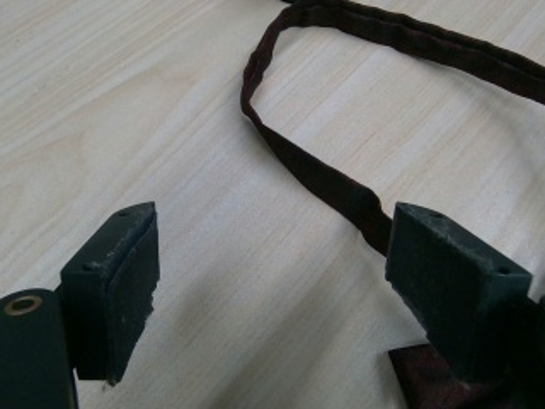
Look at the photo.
The depth of the surface at x=513, y=334 is 3 inches.
From the lens, the surface at x=188, y=251 is about 5 inches away.
Along the camera's viewing axis, the surface at x=160, y=116 is 6 inches out.
Going straight from the surface at x=491, y=94 to the surface at x=503, y=358 covers 5 inches.
The distance separating the surface at x=513, y=334 and the surface at x=160, y=116 is roughly 5 inches.
The depth of the surface at x=503, y=358 is 3 inches.
Between the surface at x=160, y=130 and the surface at x=263, y=362, the nearer to the camera turns out to be the surface at x=263, y=362.
The distance from the camera to the surface at x=491, y=94 is 7 inches.
